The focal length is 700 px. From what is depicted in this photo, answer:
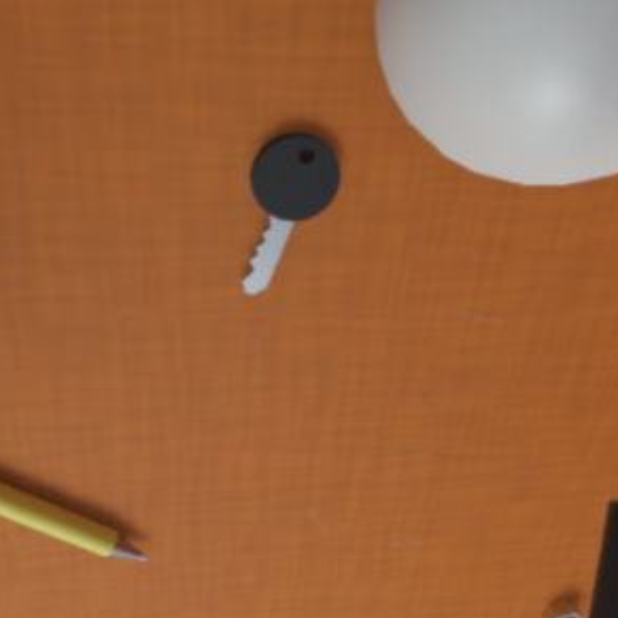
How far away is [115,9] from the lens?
0.15 meters

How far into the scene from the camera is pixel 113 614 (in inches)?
9.84

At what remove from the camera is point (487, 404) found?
0.23 meters

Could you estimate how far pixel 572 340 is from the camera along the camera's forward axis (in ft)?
0.73

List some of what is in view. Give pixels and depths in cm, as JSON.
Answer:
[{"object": "key", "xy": [287, 194], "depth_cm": 17.4}, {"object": "nut", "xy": [563, 616], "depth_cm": 28.7}]

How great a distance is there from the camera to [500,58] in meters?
0.11

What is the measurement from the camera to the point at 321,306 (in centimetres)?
19.8
